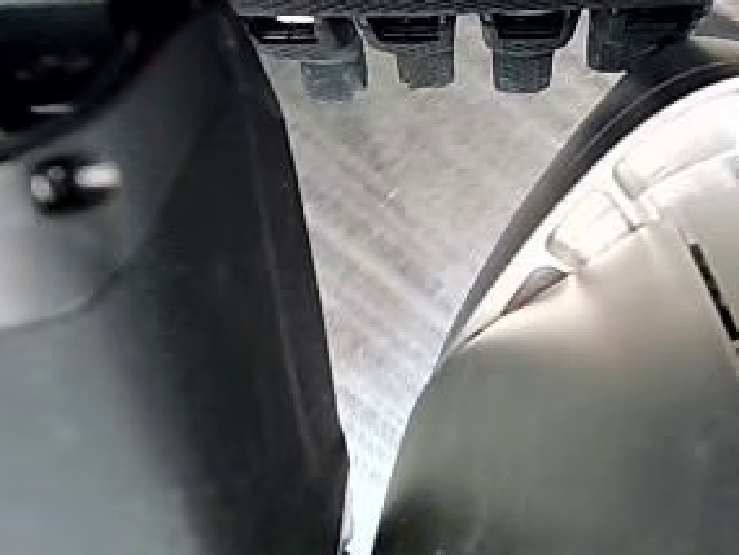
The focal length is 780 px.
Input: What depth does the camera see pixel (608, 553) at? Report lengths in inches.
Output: Somewhere near 2.3 inches.
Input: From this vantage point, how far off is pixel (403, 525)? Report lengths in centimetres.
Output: I'd say 7.6 centimetres.
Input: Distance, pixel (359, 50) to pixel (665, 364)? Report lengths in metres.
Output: It comes to 0.084 metres.
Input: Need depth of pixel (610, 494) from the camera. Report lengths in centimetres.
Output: Roughly 6.1 centimetres from the viewpoint.
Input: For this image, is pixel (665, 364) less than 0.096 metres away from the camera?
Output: yes
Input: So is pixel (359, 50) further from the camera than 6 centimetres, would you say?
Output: yes
